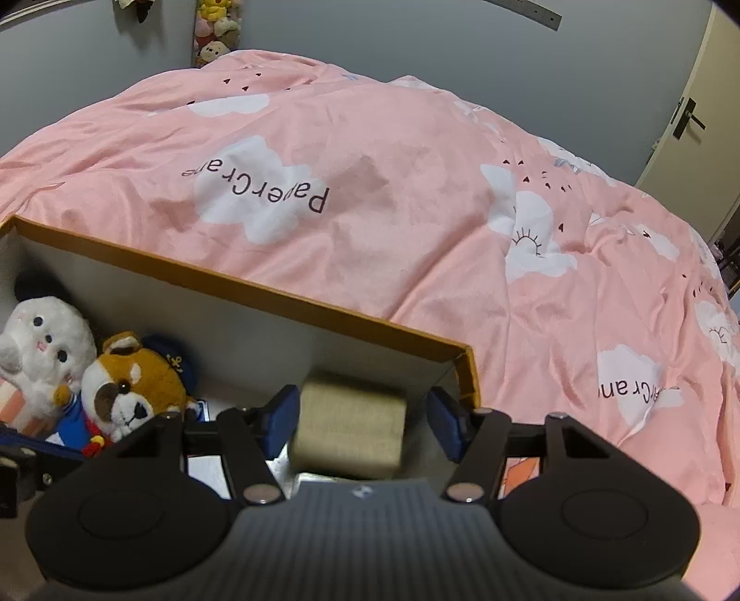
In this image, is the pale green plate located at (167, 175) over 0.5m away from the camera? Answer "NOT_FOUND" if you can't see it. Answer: NOT_FOUND
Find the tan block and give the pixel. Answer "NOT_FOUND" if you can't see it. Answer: (351, 425)
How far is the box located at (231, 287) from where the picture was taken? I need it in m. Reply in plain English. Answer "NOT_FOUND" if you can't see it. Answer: Approximately 0.149m.
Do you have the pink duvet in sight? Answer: yes
